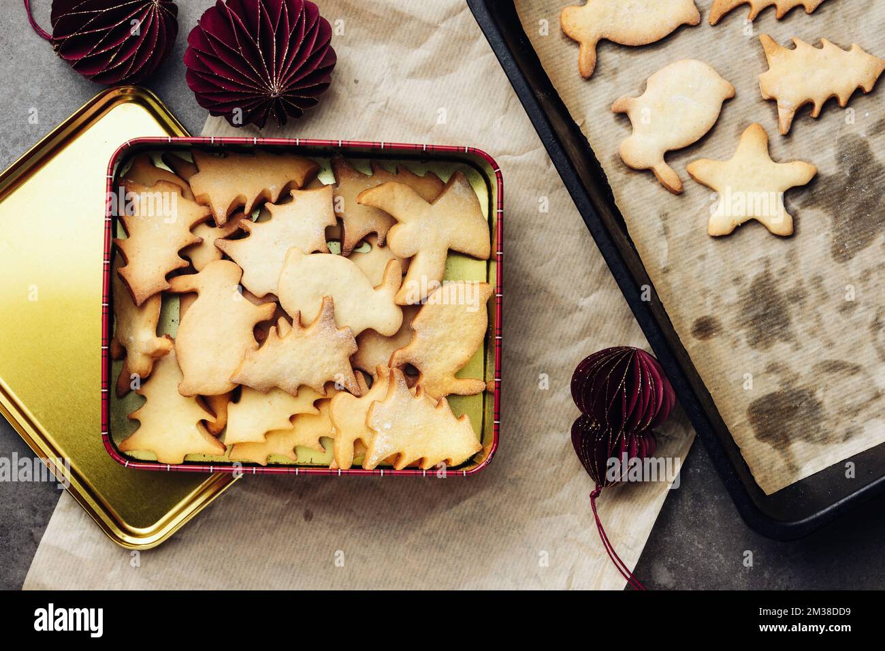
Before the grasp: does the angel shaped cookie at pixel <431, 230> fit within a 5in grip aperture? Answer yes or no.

Yes.

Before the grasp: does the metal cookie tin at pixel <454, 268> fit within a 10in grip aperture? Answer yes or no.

Yes.

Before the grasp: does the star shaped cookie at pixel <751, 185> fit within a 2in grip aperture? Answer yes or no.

No.

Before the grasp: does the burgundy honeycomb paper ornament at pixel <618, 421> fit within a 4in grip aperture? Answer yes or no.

Yes.

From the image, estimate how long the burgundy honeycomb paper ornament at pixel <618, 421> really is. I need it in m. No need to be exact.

~0.12m.

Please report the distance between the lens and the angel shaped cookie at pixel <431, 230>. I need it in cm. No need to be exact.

~51cm.

